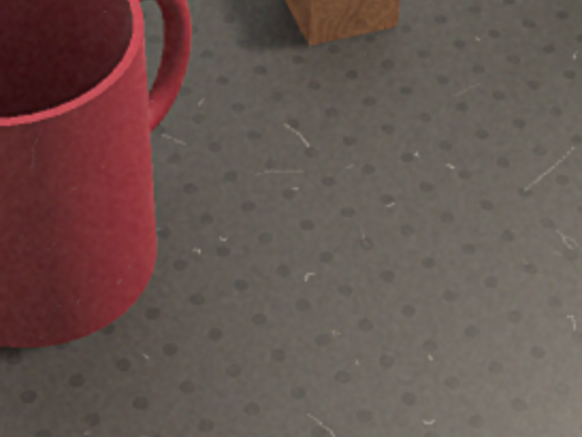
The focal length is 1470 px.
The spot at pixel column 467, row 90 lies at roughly 0.586 meters from the camera.
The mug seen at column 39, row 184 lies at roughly 0.438 meters from the camera.
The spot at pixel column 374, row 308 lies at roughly 0.512 meters from the camera.
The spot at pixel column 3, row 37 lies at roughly 0.498 meters from the camera.
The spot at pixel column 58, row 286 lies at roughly 0.476 meters from the camera.
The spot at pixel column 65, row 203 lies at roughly 0.448 meters from the camera.
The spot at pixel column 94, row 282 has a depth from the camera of 0.483 meters.
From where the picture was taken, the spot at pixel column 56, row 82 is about 0.515 meters away.
